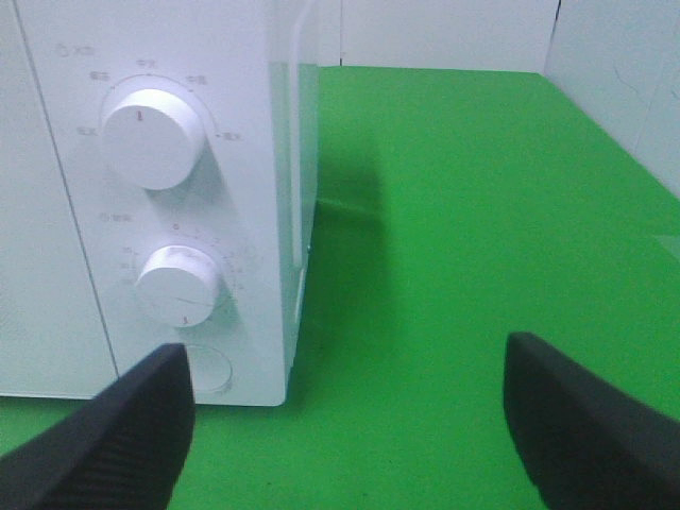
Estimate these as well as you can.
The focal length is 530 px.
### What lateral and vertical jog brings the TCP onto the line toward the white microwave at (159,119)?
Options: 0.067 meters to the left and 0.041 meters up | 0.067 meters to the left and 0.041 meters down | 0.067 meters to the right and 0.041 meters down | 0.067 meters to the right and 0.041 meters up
0.067 meters to the left and 0.041 meters up

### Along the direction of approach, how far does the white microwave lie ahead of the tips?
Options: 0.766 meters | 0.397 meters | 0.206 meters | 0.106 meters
0.106 meters

